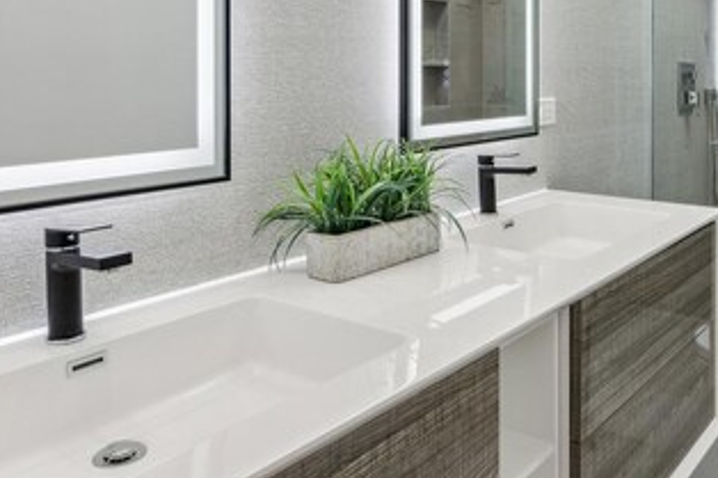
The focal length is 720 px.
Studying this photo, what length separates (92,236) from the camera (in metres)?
1.17

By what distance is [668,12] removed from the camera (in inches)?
103

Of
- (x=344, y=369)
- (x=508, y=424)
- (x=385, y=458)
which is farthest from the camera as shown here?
(x=508, y=424)

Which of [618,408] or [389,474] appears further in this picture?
[618,408]

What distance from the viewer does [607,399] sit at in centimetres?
127

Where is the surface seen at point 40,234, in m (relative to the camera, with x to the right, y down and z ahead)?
(-0.45, -0.01, 1.11)

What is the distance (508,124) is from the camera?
76.6 inches

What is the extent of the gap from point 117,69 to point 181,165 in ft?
0.60

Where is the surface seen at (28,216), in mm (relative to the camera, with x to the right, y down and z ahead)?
(-460, -38, 1093)

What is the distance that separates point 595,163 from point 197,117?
61.4 inches

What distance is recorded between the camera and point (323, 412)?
78 centimetres

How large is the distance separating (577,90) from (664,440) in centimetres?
116

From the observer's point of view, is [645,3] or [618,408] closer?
[618,408]

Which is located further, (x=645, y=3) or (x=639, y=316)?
(x=645, y=3)

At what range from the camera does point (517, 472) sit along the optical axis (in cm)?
118

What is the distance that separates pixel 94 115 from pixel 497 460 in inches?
30.9

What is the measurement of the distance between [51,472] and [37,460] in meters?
0.03

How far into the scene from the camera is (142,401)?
109 cm

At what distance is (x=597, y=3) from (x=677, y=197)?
87 cm

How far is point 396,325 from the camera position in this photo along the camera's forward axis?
3.39 ft

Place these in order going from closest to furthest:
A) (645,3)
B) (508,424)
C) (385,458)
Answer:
(385,458)
(508,424)
(645,3)

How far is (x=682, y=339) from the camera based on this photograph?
157 centimetres

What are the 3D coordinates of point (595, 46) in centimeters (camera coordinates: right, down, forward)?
(81, -65, 232)
